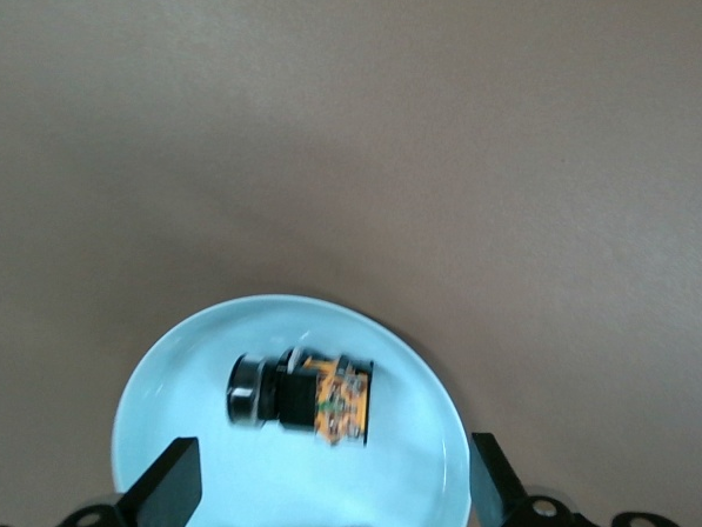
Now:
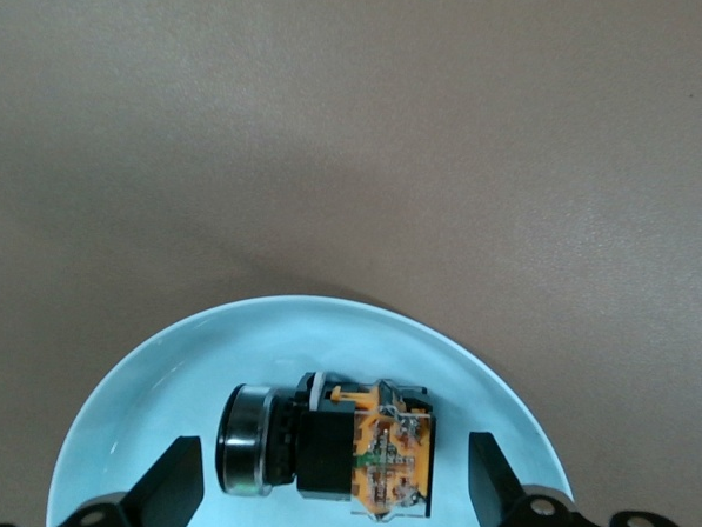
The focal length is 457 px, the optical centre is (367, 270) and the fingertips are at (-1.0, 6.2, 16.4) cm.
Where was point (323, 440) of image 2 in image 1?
[296, 394]
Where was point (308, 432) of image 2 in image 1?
[286, 389]
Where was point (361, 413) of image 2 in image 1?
[322, 375]
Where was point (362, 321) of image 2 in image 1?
[328, 312]
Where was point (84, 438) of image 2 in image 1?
[137, 389]
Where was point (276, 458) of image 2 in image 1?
[265, 403]
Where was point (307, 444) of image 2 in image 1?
[286, 396]
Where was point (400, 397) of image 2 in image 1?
[351, 365]
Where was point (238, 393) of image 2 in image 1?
[241, 360]
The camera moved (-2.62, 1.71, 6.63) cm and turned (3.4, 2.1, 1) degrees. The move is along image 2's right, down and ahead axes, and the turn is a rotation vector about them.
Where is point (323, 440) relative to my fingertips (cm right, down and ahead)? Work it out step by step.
In image 1: (296, 394)
Lens distortion: small
Without the rotation = (296, 394) rotated by (-3.4, -2.1, -1) degrees = (280, 426)
Shift in x = 280 - 323 = -43 px
Pixels from centre = 280 - 367 = -87 px
Depth = (focal length × move right - pixels from centre × move ahead) / shift = (457 × (-2.62) - (-87) × 6.63) / (-43) = (-1197.34 - (-576.81)) / (-43) = -620.53 / (-43) = 14.4 cm
Right of the camera = (x - centre x) × depth / focal length = (323 - 367) × 14.4 / 457 = -1.4 cm
Down from the camera = (y - centre y) × depth / focal length = (440 - 270) × 14.4 / 457 = 5.4 cm
Offset = (right, down, depth) - fingertips = (-1.4, 5.4, 14.4) - (-1.0, 6.2, 16.4) = (-0.4, -0.8, -2.0) cm
Between the fingers? yes
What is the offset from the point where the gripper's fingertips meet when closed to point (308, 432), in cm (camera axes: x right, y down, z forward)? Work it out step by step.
In image 1: (286, 389)
Lens distortion: small
Without the rotation = (286, 389) rotated by (-3.4, -2.1, -1) degrees = (269, 421)
Shift in x = 269 - 308 = -39 px
Pixels from centre = 269 - 367 = -98 px
Depth = (focal length × move right - pixels from centre × move ahead) / shift = (457 × (-2.62) - (-98) × 6.63) / (-39) = (-1197.34 - (-649.74)) / (-39) = -547.6 / (-39) = 14.0 cm
Right of the camera = (x - centre x) × depth / focal length = (308 - 367) × 14.0 / 457 = -1.8 cm
Down from the camera = (y - centre y) × depth / focal length = (432 - 270) × 14.0 / 457 = 5.0 cm
Offset = (right, down, depth) - fingertips = (-1.8, 5.0, 14.0) - (-1.0, 6.2, 16.4) = (-0.8, -1.2, -2.4) cm
Between the fingers? maybe
